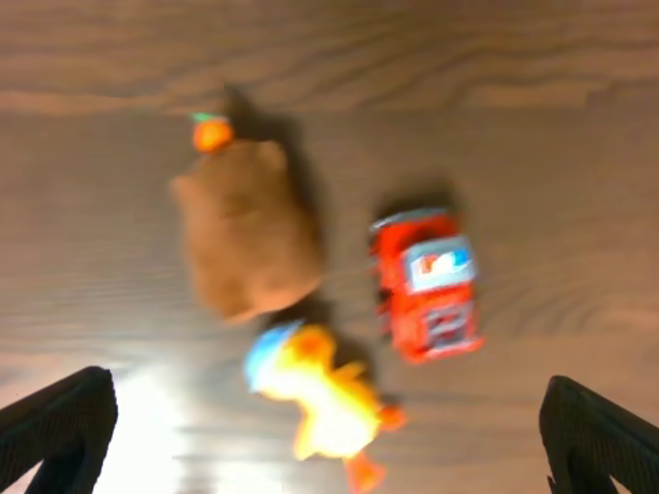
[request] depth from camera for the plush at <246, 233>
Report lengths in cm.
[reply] It's roughly 26.3cm from the lens.
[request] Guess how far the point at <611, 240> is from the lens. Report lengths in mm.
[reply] It's about 352mm away.
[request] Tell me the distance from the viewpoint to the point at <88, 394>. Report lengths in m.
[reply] It's 0.082m away.
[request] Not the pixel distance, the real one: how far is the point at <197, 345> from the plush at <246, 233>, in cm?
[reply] roughly 11.4cm
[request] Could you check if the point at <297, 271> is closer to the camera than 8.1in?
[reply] nope
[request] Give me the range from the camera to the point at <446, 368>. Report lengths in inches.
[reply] Roughly 13.5in.
